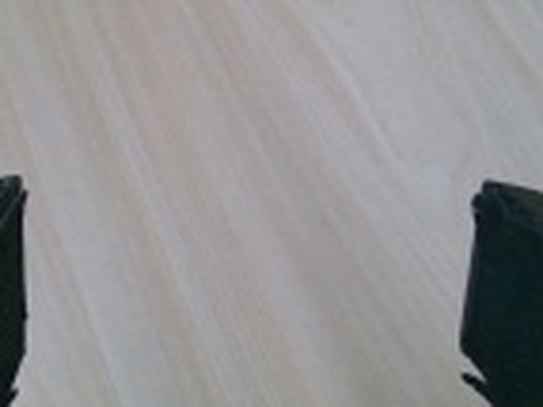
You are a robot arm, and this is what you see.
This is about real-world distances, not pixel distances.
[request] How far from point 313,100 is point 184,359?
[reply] Roughly 10.7 centimetres in a straight line.
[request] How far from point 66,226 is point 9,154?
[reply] Roughly 3.9 centimetres in a straight line.
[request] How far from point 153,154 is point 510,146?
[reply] Roughly 12.8 centimetres in a straight line.
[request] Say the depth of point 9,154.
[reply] The camera is 30.7 centimetres from point 9,154.
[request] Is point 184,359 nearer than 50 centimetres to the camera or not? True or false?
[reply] true
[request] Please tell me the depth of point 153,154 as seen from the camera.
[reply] Estimated at 30.6 centimetres.
